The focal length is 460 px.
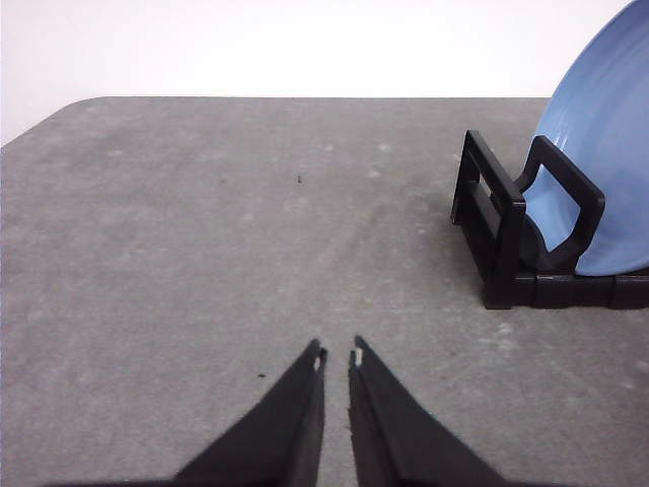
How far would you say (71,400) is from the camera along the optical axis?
9.67 inches

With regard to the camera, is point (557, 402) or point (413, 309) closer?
point (557, 402)

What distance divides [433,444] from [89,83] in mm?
786

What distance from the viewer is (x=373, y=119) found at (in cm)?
62.9

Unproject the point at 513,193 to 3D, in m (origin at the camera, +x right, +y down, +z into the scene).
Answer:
(0.104, -0.029, 0.274)

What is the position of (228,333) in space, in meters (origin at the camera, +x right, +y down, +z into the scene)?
(-0.068, 0.056, 0.287)

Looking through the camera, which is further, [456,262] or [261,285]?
[456,262]

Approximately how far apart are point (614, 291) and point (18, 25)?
0.805 meters

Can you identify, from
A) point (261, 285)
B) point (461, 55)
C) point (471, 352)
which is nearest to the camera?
point (471, 352)

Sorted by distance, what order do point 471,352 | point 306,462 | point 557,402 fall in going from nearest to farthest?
point 306,462 → point 557,402 → point 471,352

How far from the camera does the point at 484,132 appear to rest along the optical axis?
1.908 ft

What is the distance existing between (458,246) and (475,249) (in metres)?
0.020

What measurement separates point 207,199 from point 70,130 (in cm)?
28.6

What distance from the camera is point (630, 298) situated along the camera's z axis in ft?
0.988

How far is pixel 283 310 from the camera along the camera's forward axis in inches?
11.98

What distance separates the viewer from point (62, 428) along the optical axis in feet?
0.758

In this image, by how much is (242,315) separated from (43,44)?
2.031 feet

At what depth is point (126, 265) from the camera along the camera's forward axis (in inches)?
13.65

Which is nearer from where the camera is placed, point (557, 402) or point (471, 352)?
point (557, 402)

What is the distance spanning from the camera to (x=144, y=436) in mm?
228

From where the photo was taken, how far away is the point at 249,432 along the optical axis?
3.16 inches

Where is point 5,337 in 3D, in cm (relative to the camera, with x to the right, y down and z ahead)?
(-20.5, 5.8, 28.4)

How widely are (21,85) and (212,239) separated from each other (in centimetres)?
55.1
